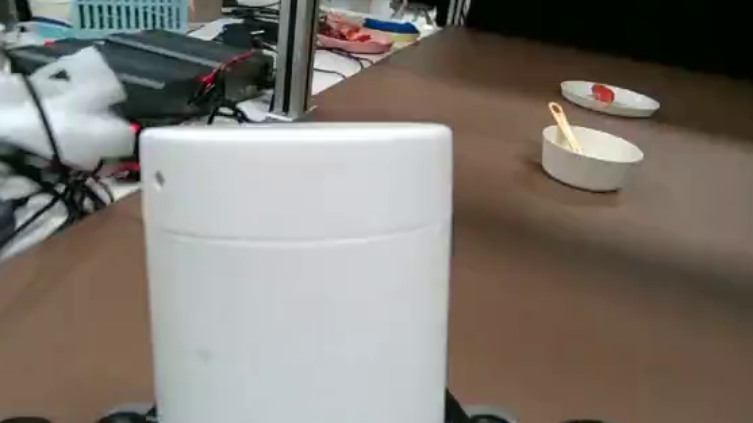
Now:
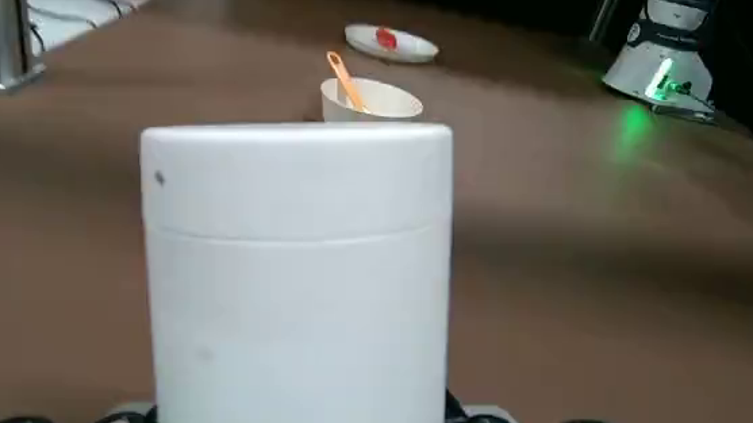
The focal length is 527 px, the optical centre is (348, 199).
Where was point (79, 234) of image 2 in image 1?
hidden
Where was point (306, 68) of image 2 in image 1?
[527, 117]
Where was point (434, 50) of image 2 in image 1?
[655, 105]
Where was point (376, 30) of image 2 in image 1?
[592, 85]
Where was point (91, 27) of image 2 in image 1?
[342, 79]
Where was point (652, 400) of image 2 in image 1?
out of view
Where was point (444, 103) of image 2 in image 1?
[666, 155]
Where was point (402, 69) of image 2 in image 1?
[621, 122]
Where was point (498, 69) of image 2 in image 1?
[732, 126]
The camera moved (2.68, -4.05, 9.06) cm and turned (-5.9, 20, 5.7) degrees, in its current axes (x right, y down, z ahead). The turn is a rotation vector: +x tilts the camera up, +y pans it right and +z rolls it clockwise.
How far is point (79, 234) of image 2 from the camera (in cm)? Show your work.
In image 1: hidden, so can't triangulate
Estimated depth ≈ 36.7 cm
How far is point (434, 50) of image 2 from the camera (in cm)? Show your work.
In image 1: (655, 105)
Lens distortion: small
Without the rotation = (655, 105) rotated by (5.9, -20, -5.7) degrees = (436, 44)
Disparity in y = 44 - 50 = -6 px, too small to triangulate
Estimated depth ≈ 101.7 cm
